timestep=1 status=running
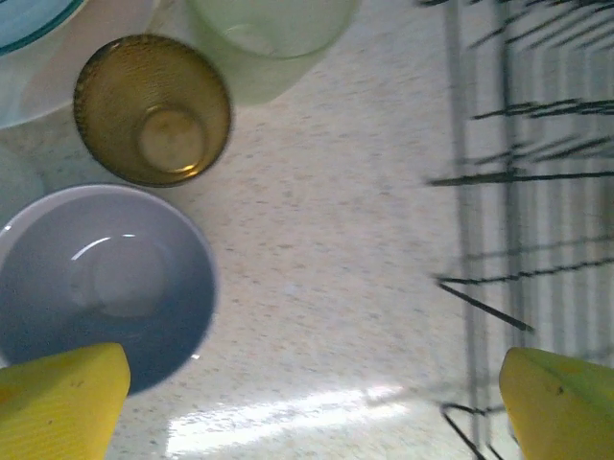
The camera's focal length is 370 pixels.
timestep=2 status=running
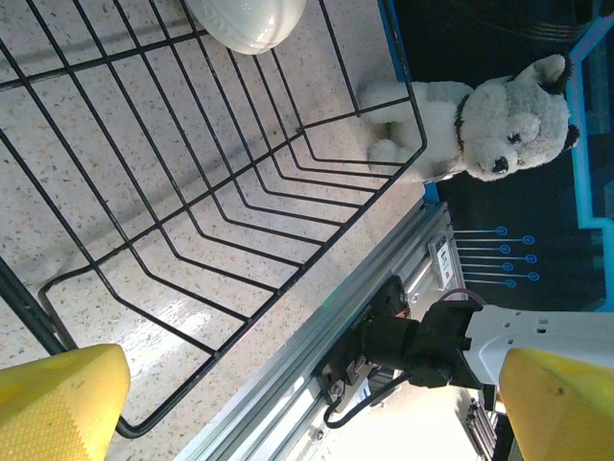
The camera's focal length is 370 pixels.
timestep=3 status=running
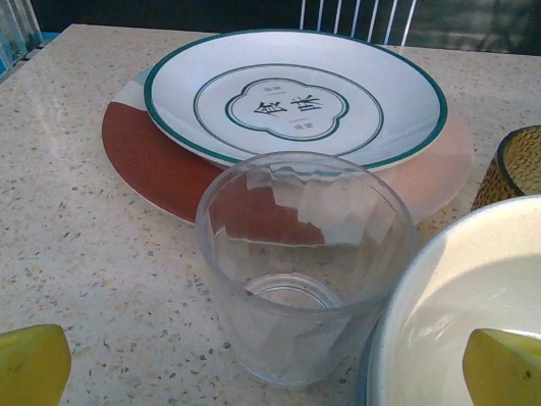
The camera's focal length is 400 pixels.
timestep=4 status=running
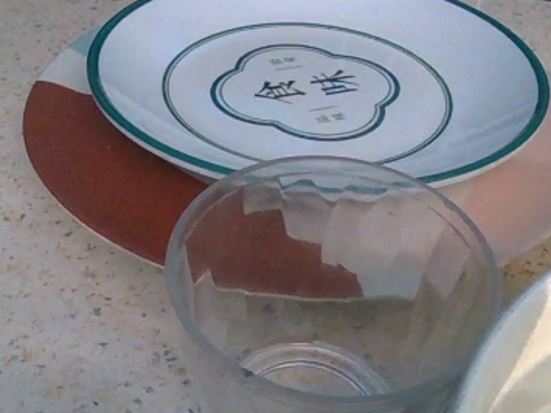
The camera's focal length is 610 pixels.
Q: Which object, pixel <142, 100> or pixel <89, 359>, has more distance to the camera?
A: pixel <142, 100>
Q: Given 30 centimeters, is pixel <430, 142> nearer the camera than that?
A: yes
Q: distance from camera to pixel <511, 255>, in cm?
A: around 21.1 centimeters
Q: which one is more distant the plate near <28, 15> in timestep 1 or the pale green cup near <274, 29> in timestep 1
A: the pale green cup
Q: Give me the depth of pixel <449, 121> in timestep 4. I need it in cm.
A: around 26.7 centimeters
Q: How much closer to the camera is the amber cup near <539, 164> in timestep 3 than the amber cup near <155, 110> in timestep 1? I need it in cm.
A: 5.8 centimeters
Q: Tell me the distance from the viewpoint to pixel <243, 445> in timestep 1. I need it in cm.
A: around 27.5 centimeters
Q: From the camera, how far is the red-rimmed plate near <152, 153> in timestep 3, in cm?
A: around 23.8 centimeters
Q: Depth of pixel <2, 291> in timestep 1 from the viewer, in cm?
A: around 18.5 centimeters
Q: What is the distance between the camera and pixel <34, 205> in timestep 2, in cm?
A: around 22.9 centimeters
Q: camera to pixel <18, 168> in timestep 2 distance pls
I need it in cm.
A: around 22.3 centimeters
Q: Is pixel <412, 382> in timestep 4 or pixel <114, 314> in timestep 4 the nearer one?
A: pixel <412, 382> in timestep 4
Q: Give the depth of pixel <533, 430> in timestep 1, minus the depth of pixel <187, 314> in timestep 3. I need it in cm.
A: -11.1 centimeters
